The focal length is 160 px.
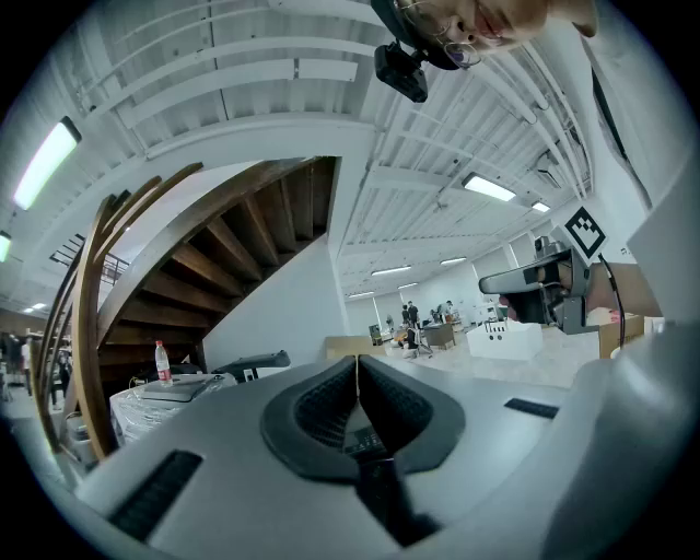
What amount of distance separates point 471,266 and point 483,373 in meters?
4.375

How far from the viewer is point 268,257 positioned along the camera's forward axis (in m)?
1.632

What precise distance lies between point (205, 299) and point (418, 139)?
219.6cm

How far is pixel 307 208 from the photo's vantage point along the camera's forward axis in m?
1.500

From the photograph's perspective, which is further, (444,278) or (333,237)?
(444,278)

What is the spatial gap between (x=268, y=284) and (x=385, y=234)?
2.088 meters

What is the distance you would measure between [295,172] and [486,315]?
6.689 m

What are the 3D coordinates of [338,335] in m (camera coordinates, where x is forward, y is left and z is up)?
(1.985, 0.164, -0.702)

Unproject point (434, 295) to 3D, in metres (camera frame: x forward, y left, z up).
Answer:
(5.942, -3.194, -0.653)

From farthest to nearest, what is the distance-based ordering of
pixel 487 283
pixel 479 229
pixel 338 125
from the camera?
pixel 479 229, pixel 338 125, pixel 487 283

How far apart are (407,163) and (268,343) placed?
2469 mm

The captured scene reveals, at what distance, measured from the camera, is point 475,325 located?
16.939 feet

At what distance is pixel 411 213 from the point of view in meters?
2.384

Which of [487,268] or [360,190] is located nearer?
[360,190]

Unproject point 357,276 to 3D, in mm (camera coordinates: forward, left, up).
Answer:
(4628, -152, 78)

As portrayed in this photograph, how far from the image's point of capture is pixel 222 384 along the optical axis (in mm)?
631

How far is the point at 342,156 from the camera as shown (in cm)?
101.6

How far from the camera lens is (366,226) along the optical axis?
99.32 inches

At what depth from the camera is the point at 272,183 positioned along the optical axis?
0.948 meters

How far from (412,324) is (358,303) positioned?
6.638 ft

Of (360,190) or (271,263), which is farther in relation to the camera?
(271,263)

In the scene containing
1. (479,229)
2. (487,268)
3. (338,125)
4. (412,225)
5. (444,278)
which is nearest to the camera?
(338,125)

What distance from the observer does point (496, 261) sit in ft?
14.955
